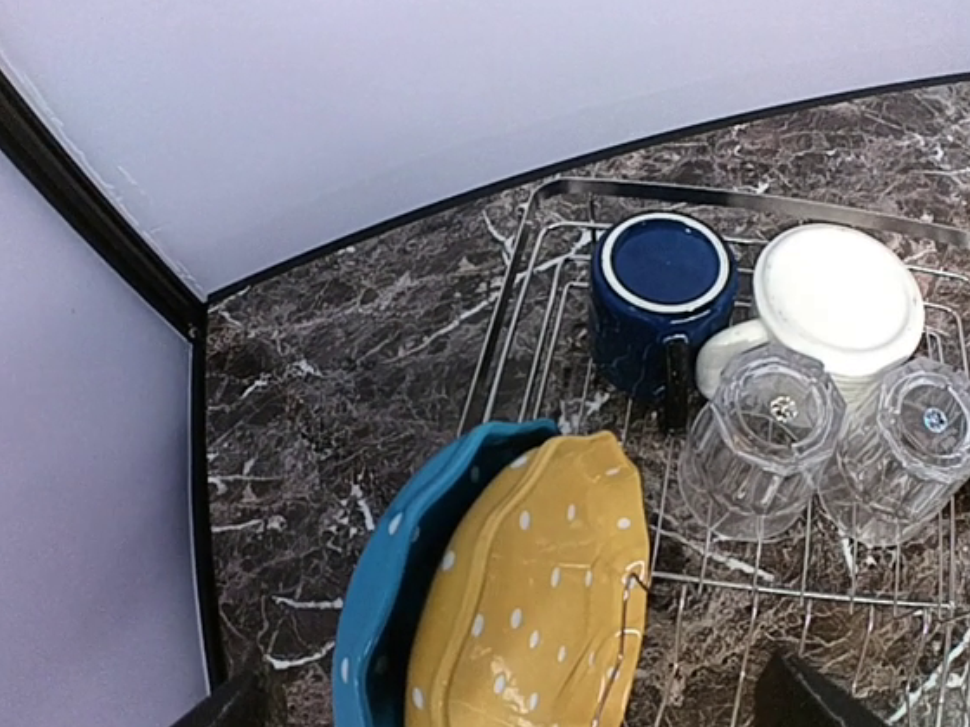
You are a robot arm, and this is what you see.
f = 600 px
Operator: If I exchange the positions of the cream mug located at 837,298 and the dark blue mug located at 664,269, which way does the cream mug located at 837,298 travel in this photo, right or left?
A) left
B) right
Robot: A)
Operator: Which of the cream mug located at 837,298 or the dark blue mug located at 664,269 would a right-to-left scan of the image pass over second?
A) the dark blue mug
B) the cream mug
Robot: A)
